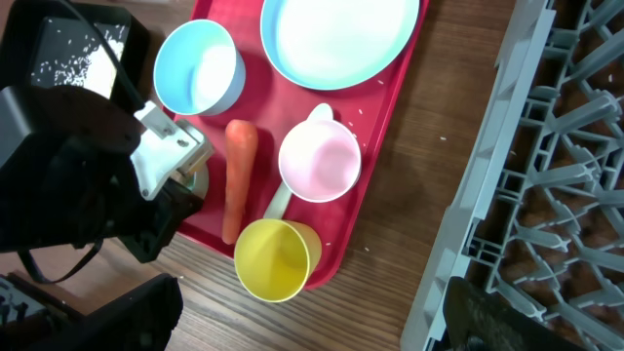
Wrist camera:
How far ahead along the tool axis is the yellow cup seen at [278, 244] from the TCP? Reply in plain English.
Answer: For the fingertips to be even with the yellow cup seen at [278, 244], the arm must advance 0.216 m.
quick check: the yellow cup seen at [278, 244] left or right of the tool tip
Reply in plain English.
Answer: The yellow cup seen at [278, 244] lies to the gripper's left.
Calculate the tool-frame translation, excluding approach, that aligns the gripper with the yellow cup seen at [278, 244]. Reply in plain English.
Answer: The alignment correction needed for the yellow cup seen at [278, 244] in gripper coordinates is 0.035 m left and 0.145 m down.
